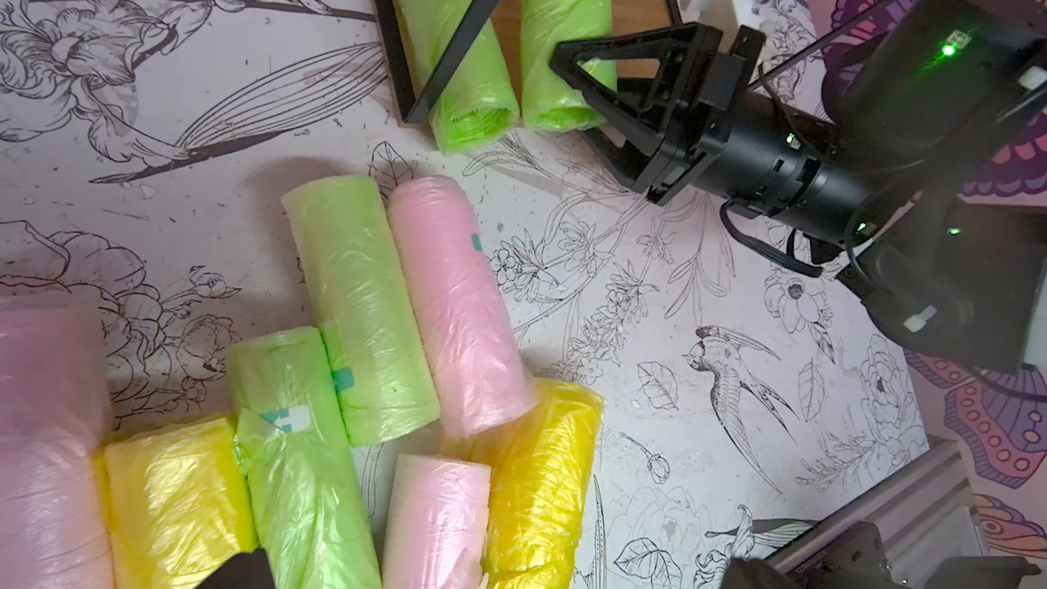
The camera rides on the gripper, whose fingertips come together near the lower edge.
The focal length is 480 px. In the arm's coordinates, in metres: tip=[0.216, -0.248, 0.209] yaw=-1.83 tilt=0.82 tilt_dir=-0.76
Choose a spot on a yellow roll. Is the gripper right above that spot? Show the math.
Yellow roll: pixel (177, 502)
Spot straight below the gripper: (351, 493)
Error right in the image ~ -0.071 m
Error up in the image ~ 0.001 m
Image right, in the arm's axes = (cos(yaw), sin(yaw)) = (cos(-1.83), sin(-1.83)) = (-0.256, -0.967)
Image up, in the arm's axes = (-sin(yaw), cos(yaw)) = (0.967, -0.256)
Move = error right * image right + error up * image up = -0.071 * (-0.256, -0.967) + 0.001 * (0.967, -0.256) = (0.019, 0.068) m
Goal = tip + move = (0.216, -0.248) + (0.019, 0.068) = (0.235, -0.180) m
Length of the move = sqrt(0.019**2 + 0.068**2) = 0.071 m
Lined up (within 0.02 m)? 0.071 >= 0.02, so no
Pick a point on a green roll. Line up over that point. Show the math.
Green roll: pixel (359, 291)
Spot straight below the gripper: (351, 493)
Error right in the image ~ -0.003 m
Error up in the image ~ 0.093 m
Image right, in the arm's axes = (cos(yaw), sin(yaw)) = (cos(-1.83), sin(-1.83)) = (-0.256, -0.967)
Image up, in the arm's axes = (-sin(yaw), cos(yaw)) = (0.967, -0.256)
Move = error right * image right + error up * image up = -0.003 * (-0.256, -0.967) + 0.093 * (0.967, -0.256) = (0.091, -0.021) m
Goal = tip + move = (0.216, -0.248) + (0.091, -0.021) = (0.307, -0.269) m
Length of the move = sqrt(0.091**2 + (-0.021)**2) = 0.093 m
Already lined up (within 0.02 m)? 0.093 >= 0.02, so no
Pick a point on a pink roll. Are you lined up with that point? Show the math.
Pink roll: pixel (16, 392)
Spot straight below the gripper: (351, 493)
Error right in the image ~ -0.128 m
Error up in the image ~ 0.042 m
Image right, in the arm's axes = (cos(yaw), sin(yaw)) = (cos(-1.83), sin(-1.83)) = (-0.256, -0.967)
Image up, in the arm's axes = (-sin(yaw), cos(yaw)) = (0.967, -0.256)
Move = error right * image right + error up * image up = -0.128 * (-0.256, -0.967) + 0.042 * (0.967, -0.256) = (0.073, 0.113) m
Goal = tip + move = (0.216, -0.248) + (0.073, 0.113) = (0.289, -0.135) m
Length of the move = sqrt(0.073**2 + 0.113**2) = 0.135 m
Lined up (within 0.02 m)? 0.135 >= 0.02, so no
